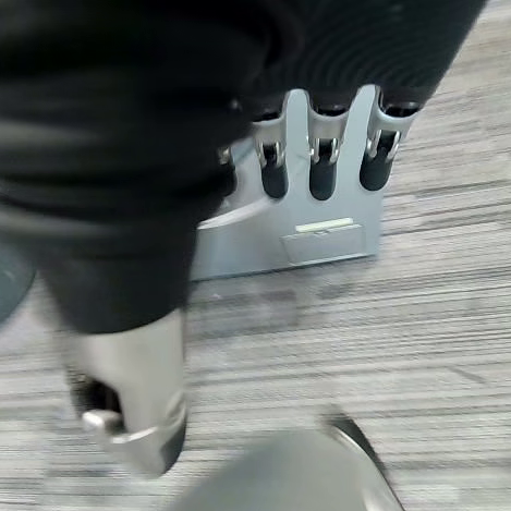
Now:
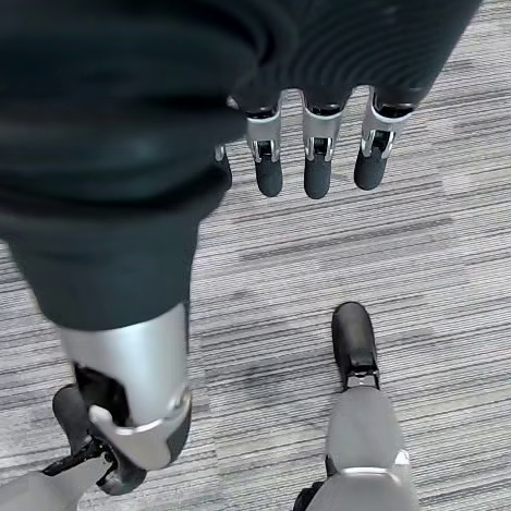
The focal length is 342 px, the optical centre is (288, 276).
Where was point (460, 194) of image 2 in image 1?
out of view
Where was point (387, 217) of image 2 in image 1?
out of view
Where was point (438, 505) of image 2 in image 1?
out of view
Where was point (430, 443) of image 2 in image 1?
out of view
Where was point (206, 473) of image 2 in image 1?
out of view
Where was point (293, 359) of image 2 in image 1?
out of view
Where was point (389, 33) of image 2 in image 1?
on the gripper
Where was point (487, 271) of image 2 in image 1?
out of view
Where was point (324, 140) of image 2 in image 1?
on the gripper
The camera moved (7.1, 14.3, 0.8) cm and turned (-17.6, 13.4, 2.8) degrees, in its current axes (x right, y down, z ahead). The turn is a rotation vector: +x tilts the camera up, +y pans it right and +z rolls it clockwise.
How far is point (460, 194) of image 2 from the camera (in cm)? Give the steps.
In image 1: out of view, so can't triangulate
Depth ≈ 60.1 cm
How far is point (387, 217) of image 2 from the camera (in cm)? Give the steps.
In image 1: out of view, so can't triangulate
Depth ≈ 59.6 cm
